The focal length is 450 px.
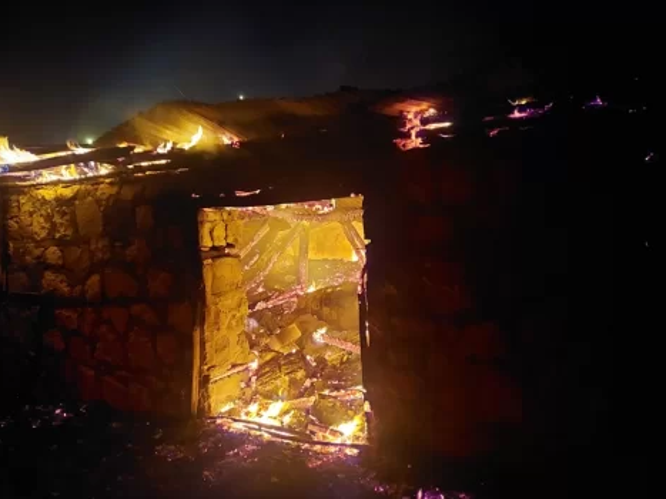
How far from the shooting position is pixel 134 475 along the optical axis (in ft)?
14.0

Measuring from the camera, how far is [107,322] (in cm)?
551

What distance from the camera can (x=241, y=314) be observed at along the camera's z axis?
19.0 ft

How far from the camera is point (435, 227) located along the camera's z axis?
3.91 m

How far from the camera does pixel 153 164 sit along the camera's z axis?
4869 mm

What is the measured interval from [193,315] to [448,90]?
357cm

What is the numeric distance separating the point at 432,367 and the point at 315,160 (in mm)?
2185

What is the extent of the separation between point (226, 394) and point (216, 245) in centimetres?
185

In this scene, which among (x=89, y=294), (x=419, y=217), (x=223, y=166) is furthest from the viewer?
(x=89, y=294)

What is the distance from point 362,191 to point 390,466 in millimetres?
2511

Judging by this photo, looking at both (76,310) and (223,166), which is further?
(76,310)

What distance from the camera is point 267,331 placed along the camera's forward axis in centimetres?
830

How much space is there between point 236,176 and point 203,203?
0.53 meters

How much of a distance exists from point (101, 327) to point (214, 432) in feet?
6.45

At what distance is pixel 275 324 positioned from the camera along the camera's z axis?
8.43m

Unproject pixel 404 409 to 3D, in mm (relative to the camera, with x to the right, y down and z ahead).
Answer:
(654, 1467, 4100)

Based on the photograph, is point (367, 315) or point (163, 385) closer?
point (367, 315)

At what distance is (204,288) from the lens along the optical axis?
510 centimetres

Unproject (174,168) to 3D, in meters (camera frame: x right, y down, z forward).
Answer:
(-1.69, -0.86, 4.83)

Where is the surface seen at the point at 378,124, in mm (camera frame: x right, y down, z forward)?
(390, -1064, 3823)

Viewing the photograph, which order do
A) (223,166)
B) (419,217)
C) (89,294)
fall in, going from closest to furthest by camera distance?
(419,217), (223,166), (89,294)

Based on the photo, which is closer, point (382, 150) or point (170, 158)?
point (382, 150)

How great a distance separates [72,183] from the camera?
5.49 m
